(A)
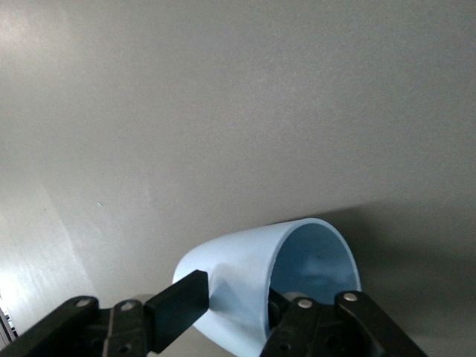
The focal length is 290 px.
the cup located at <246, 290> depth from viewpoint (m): 0.12
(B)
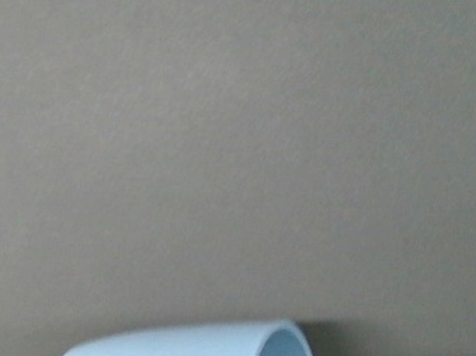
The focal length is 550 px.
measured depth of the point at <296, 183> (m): 0.24
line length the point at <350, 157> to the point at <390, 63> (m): 0.04
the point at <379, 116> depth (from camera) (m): 0.22
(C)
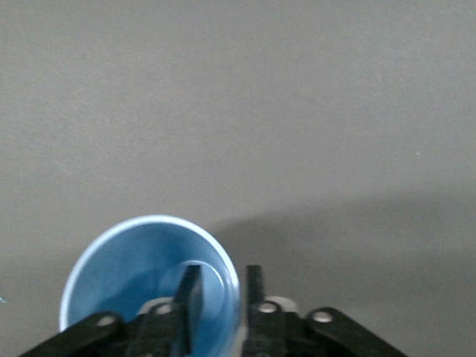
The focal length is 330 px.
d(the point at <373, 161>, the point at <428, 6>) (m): 0.12
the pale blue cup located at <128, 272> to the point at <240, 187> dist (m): 0.10
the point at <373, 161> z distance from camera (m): 0.24
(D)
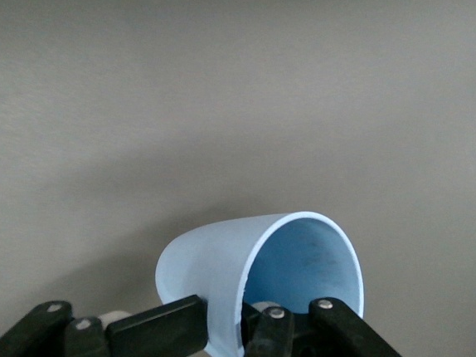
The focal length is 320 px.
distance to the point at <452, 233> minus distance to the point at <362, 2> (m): 0.11
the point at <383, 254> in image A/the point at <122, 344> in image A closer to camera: point at <122, 344> in image A
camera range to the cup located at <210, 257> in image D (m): 0.15
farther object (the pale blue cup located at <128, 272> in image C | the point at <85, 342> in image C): pale blue cup located at <128, 272> in image C
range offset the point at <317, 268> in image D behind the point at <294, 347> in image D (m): 0.08
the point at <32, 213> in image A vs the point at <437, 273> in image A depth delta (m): 0.35
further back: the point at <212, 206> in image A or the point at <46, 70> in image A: point at <46, 70> in image A
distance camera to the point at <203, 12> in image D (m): 0.27
